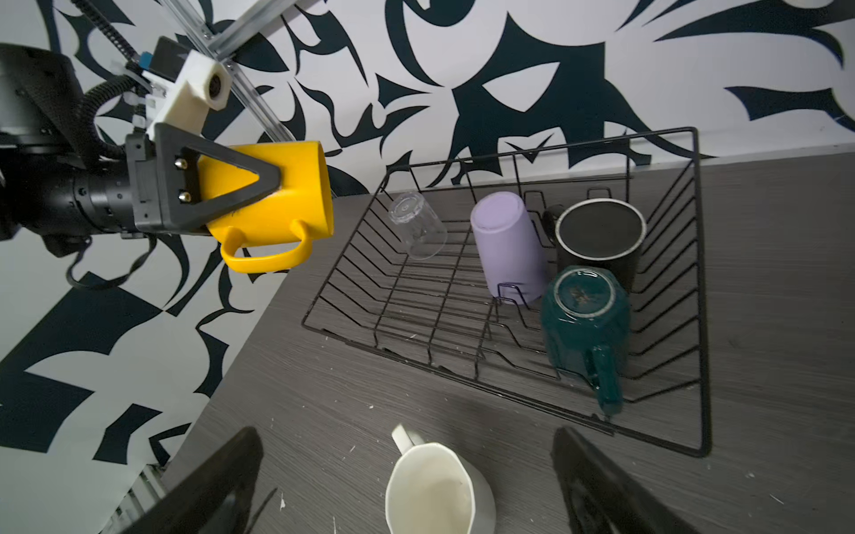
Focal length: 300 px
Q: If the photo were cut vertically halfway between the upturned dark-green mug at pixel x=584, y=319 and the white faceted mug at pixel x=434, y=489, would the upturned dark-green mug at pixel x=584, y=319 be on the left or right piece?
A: right
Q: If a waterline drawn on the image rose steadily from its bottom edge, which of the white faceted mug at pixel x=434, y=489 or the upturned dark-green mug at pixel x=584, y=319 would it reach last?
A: the upturned dark-green mug
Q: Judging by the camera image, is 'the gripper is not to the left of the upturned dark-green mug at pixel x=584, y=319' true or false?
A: false
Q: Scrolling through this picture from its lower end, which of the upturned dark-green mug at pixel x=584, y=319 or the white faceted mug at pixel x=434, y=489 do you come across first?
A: the white faceted mug
